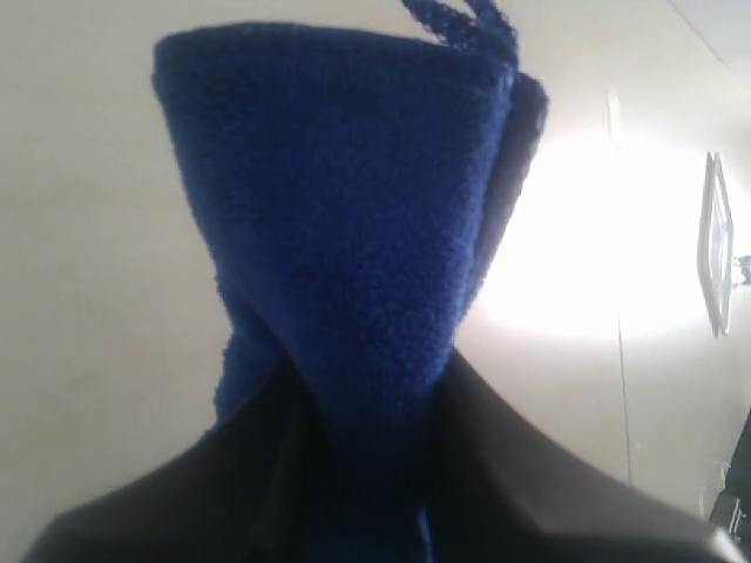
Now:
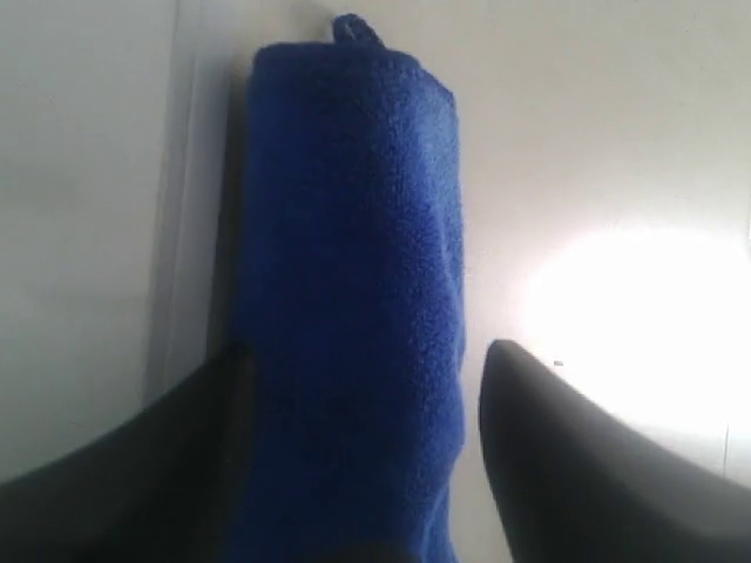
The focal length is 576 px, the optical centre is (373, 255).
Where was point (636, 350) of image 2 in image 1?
[512, 276]
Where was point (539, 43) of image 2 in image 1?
out of view
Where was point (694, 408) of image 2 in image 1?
[584, 318]
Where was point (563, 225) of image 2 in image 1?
hidden
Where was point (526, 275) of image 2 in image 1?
hidden
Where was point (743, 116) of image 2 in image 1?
[592, 29]
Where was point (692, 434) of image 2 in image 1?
[586, 342]
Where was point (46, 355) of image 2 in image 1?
out of view
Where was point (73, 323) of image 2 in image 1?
out of view
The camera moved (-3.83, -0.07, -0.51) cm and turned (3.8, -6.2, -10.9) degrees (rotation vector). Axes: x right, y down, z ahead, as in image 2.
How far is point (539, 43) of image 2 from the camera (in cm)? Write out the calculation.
Same point in image 1: out of view, so can't triangulate
Depth ≈ 25.3 cm
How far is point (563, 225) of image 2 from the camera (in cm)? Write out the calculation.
Same point in image 1: hidden, so can't triangulate
Depth ≈ 27.3 cm
